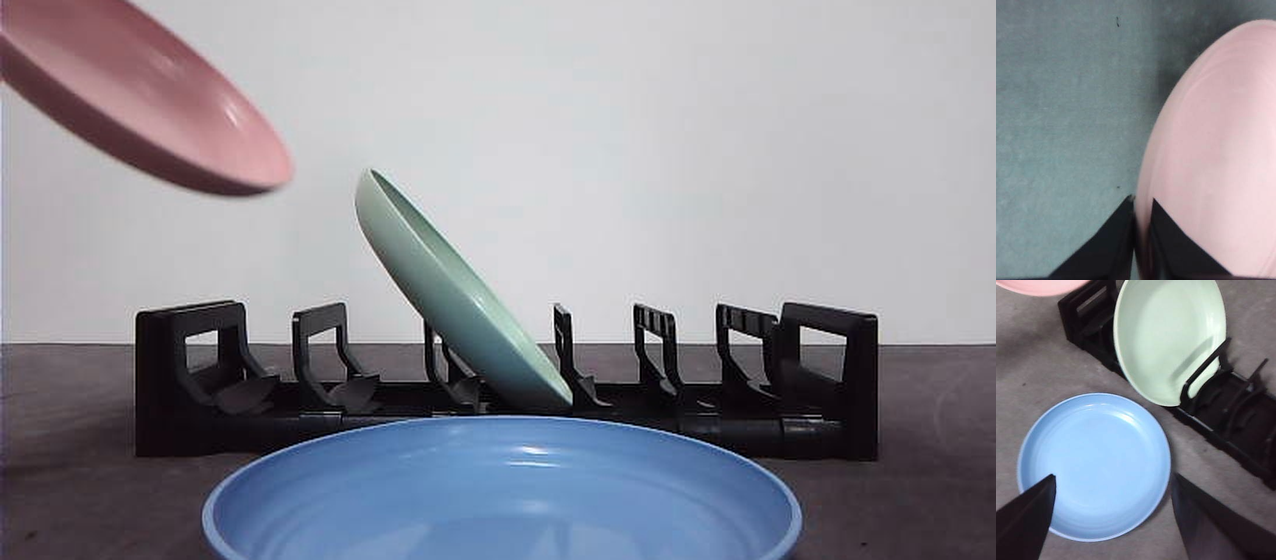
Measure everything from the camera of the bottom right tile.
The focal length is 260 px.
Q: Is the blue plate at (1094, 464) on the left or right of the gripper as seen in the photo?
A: left
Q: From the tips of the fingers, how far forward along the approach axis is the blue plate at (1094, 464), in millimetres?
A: 212
